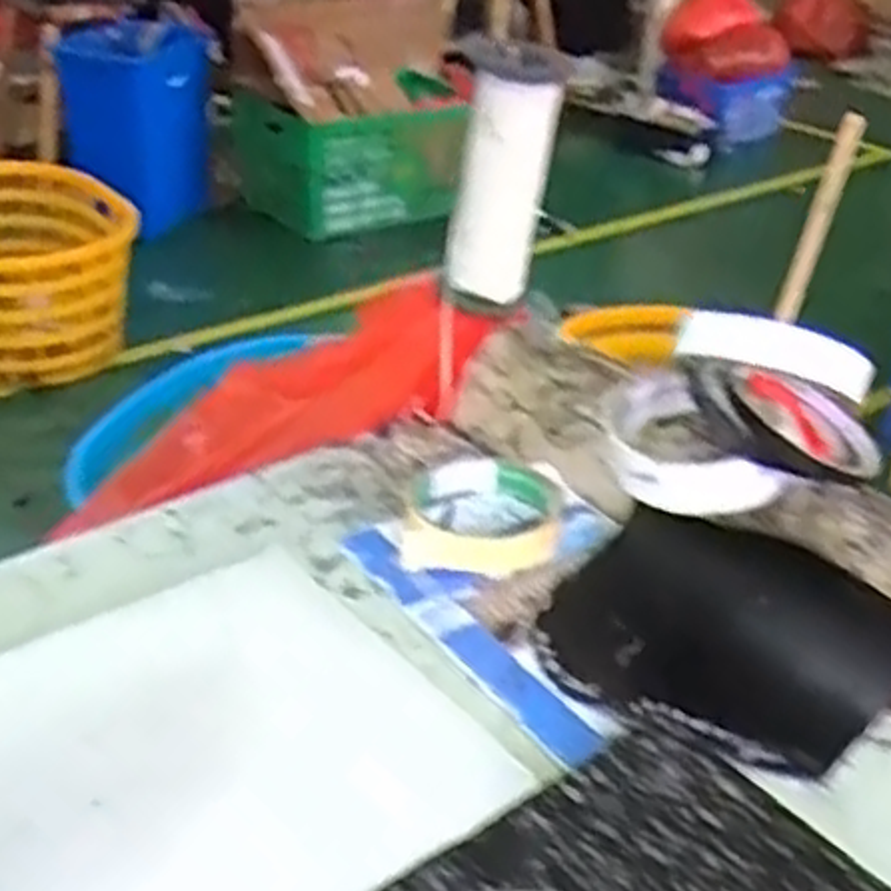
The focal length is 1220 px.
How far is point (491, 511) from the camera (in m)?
0.67
